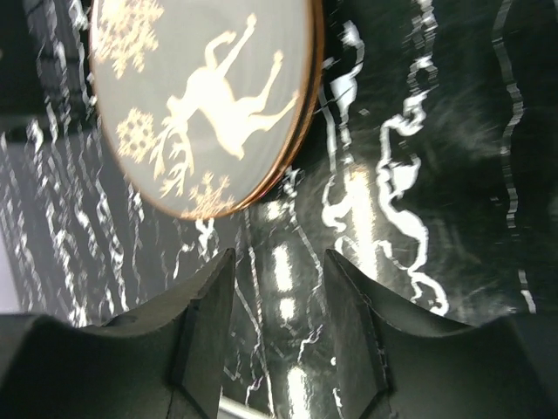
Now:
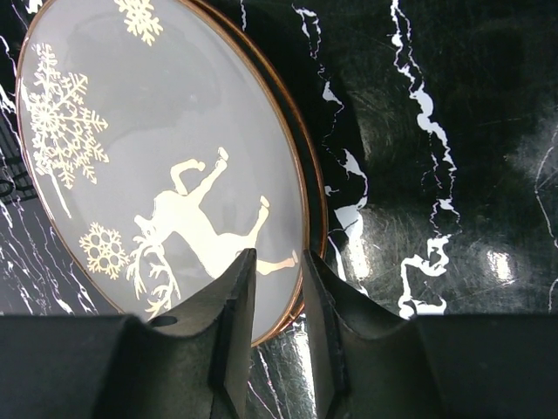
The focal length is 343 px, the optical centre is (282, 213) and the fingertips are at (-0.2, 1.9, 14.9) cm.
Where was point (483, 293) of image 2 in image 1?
[450, 146]
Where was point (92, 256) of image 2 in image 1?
[125, 141]
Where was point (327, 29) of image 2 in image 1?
out of view
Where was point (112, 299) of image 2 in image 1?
[133, 181]
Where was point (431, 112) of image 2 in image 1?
out of view
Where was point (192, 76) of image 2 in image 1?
out of view
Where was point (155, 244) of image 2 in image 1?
[180, 124]
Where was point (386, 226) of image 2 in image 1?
[372, 92]
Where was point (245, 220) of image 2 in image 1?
[260, 80]
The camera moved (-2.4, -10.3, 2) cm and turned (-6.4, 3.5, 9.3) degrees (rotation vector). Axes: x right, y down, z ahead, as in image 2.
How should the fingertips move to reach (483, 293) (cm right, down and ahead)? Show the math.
Match in image 1: (450, 146)
Lens distortion: small
Without the rotation = (450, 146) rotated by (6.4, -3.5, -9.3) degrees = (414, 83)
Shift in y = 83 - 293 = -210 px
Pixels from centre = 83 - 213 = -130 px
Depth = (focal length * move down - pixels from centre * move ahead) / shift = (343 * (-10.3) - (-130) * 2) / (-210) = (-3532.9 - (-260)) / (-210) = -3272.9 / (-210) = 15.6 cm
Right of the camera ≈ 9.3 cm
Down from the camera ≈ 3.7 cm
From the fingertips = (right, down, depth) - fingertips = (9.3, 3.7, 15.6) - (-0.2, 1.9, 14.9) = (9.5, 1.8, 0.7) cm
Would closing now pinch that exact spot? no
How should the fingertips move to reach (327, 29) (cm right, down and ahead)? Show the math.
Match in image 1: out of view, so can't triangulate
Depth by eye ≈ 14.5 cm
Right of the camera = (x - centre x) * depth / focal length = (327 - 282) * 14.5 / 343 = 1.9 cm
Down from the camera = (y - centre y) * depth / focal length = (29 - 213) * 14.5 / 343 = -7.8 cm
From the fingertips = (right, down, depth) - fingertips = (1.9, -7.8, 14.5) - (-0.2, 1.9, 14.9) = (2.1, -9.7, -0.4) cm
Would closing now pinch that exact spot? no
